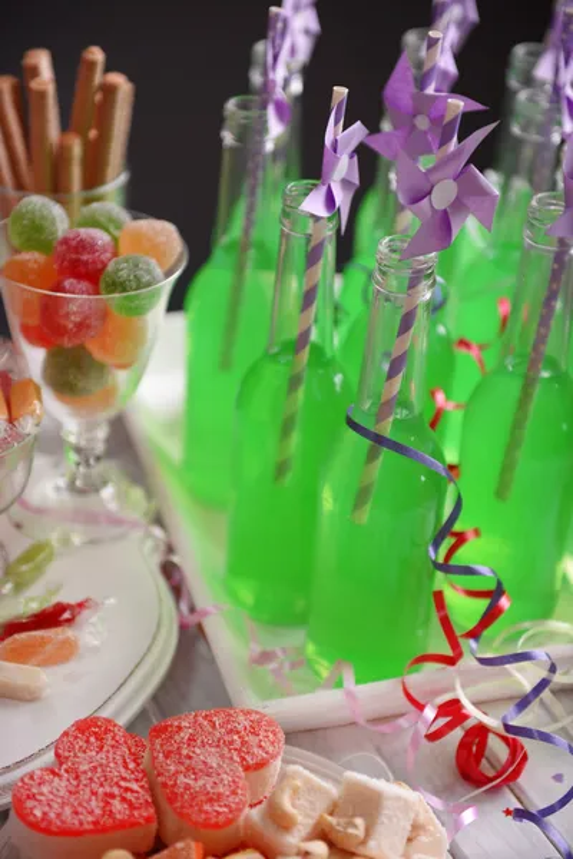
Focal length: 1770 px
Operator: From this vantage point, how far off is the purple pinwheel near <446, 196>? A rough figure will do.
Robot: 70 centimeters
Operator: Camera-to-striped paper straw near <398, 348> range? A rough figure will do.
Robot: 72 centimeters
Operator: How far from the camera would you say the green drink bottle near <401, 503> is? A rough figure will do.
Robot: 75 centimeters
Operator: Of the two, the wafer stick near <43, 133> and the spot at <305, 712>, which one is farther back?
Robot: the wafer stick near <43, 133>
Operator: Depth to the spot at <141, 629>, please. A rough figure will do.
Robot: 80 centimeters
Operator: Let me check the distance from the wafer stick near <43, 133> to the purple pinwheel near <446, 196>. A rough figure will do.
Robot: 25 centimeters
